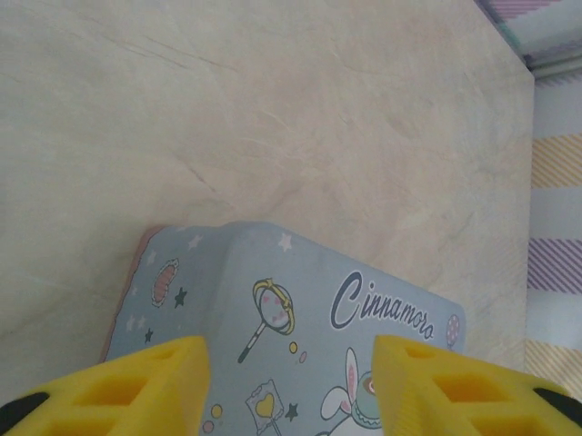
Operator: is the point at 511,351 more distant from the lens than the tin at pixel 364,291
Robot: yes
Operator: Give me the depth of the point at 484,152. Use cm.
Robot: The point at 484,152 sits about 43.5 centimeters away.
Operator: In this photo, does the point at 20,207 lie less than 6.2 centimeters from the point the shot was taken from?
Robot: no
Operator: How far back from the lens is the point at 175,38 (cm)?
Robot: I'd estimate 16.7 centimeters.
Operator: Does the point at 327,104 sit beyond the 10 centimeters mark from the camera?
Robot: yes
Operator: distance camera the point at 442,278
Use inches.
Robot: It's 14.2 inches away.
